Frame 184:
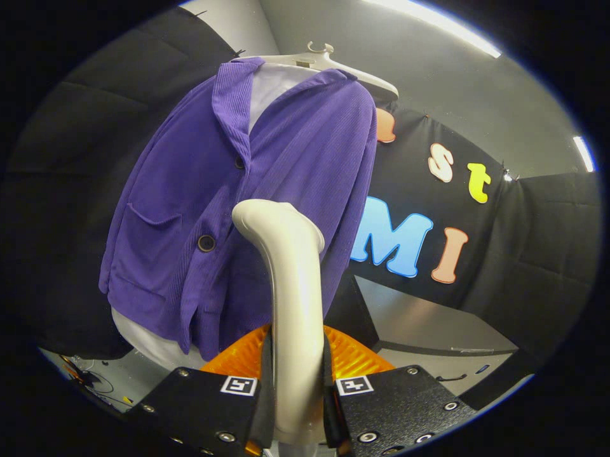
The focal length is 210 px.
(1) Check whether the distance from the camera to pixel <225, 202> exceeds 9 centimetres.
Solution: yes
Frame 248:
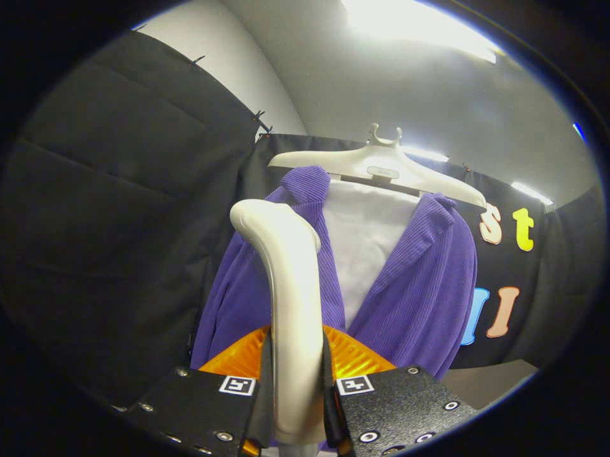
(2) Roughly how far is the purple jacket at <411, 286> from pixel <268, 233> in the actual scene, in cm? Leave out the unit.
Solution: 17.2
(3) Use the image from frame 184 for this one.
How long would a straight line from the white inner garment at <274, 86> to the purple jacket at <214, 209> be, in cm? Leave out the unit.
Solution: 25.1
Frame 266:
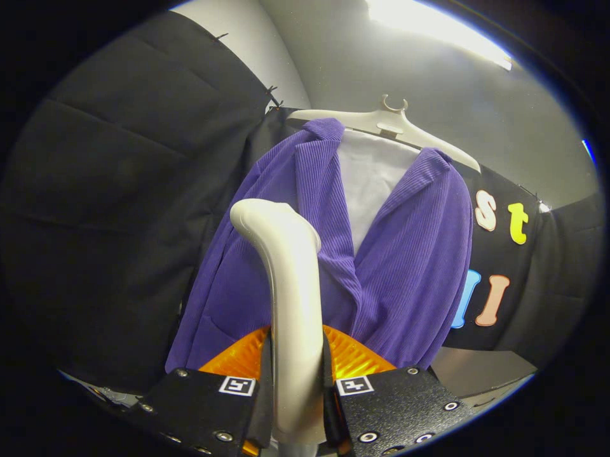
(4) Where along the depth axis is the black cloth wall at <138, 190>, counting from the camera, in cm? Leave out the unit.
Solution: 50.4
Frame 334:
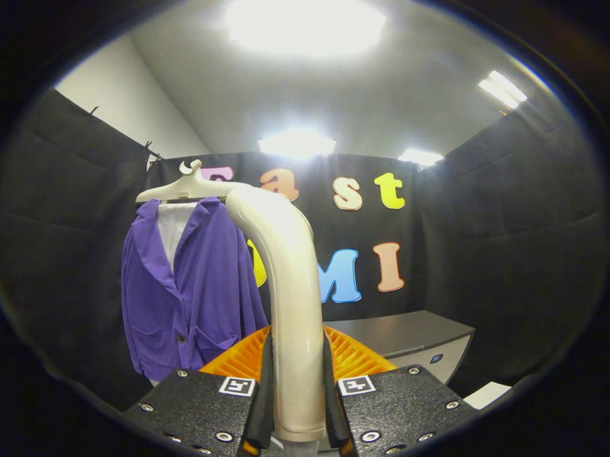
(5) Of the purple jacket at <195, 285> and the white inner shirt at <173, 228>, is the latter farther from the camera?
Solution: yes
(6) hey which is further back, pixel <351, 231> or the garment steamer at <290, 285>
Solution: pixel <351, 231>
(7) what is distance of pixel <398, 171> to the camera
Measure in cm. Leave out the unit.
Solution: 122.5
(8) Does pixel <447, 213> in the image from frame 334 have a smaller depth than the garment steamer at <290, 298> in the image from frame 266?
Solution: no
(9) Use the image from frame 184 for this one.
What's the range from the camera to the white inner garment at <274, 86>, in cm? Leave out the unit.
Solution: 25.7
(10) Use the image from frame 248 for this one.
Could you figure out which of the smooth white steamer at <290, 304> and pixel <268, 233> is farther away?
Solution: pixel <268, 233>
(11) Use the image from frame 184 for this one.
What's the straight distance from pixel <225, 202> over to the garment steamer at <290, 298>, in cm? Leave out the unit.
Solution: 15.6
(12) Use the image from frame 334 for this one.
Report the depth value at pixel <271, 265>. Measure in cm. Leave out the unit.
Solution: 12.7
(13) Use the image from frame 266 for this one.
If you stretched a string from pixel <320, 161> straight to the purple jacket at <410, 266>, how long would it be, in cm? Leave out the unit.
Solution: 18.7
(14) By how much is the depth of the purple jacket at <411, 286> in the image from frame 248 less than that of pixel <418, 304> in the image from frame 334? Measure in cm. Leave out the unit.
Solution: 81.0
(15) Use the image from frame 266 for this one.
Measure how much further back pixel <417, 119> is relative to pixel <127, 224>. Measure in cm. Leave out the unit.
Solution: 167.8
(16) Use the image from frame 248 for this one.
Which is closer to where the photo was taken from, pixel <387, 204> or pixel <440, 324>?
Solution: pixel <440, 324>
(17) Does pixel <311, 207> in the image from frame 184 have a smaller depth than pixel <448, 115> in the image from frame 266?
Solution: yes
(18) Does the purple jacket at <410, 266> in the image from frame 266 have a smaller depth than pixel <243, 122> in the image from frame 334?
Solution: yes
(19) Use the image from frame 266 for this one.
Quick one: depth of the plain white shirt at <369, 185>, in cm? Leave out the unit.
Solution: 27.3
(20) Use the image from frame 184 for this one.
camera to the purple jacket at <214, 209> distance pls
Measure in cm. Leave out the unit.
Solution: 21.4
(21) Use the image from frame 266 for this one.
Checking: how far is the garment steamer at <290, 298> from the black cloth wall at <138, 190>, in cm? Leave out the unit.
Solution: 68.3
